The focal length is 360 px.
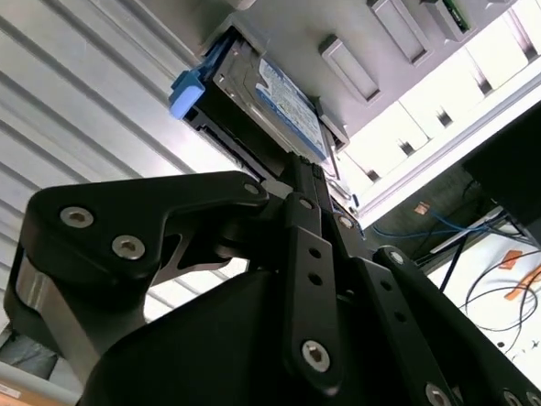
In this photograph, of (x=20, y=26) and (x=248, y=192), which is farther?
(x=20, y=26)

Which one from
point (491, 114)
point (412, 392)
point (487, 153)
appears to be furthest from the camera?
point (487, 153)

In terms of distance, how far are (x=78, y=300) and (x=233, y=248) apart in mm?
48

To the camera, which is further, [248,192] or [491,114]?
[491,114]

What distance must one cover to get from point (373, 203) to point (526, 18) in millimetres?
193

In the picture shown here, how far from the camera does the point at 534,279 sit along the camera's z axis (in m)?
1.38

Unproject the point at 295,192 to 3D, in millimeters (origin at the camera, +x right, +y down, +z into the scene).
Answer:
(9, -3, 122)

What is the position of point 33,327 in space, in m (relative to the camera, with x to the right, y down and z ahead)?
(-0.055, 0.029, 0.083)

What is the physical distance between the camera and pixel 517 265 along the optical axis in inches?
52.58

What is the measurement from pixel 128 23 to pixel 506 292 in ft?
5.33

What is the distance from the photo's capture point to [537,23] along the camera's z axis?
0.27m

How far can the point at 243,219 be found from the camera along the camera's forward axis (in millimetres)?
109

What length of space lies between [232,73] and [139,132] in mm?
183

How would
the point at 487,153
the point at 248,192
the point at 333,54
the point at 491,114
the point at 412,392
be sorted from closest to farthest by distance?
the point at 412,392 → the point at 248,192 → the point at 333,54 → the point at 491,114 → the point at 487,153

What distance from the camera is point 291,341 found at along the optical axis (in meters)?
0.07

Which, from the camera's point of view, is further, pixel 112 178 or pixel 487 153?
pixel 487 153

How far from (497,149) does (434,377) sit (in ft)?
4.32

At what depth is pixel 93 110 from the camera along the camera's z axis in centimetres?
31.2

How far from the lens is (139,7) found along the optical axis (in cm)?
27.0

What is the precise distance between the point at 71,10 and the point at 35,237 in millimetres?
269

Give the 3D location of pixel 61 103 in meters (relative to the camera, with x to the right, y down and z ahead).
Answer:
(-0.177, -0.085, 0.308)

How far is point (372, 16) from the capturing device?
26.4 cm

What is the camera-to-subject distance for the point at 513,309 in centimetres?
146.5
